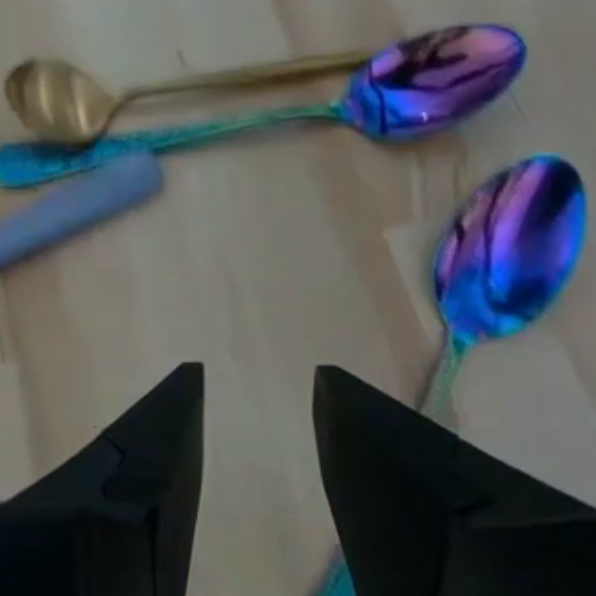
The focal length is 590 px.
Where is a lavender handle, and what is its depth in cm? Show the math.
Pixel: (122, 183)
Opposite edges: (40, 198), (60, 239)
Size in pixels = sqrt((60 - 40)^2 + (239 - 198)^2) = 46 px
Physical size ≈ 1.7 cm
Distance from the camera = focal length * physical size / size in pixels = 590 * 1.7 / 46 = 21.8 cm
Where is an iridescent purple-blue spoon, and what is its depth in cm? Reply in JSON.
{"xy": [439, 75], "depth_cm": 21.3}
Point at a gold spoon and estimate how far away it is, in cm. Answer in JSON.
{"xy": [64, 107], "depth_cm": 22.0}
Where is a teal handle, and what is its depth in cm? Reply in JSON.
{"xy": [28, 163], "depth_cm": 22.4}
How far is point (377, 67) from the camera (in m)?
0.22
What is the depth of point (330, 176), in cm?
22.8
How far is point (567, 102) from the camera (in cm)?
24.2
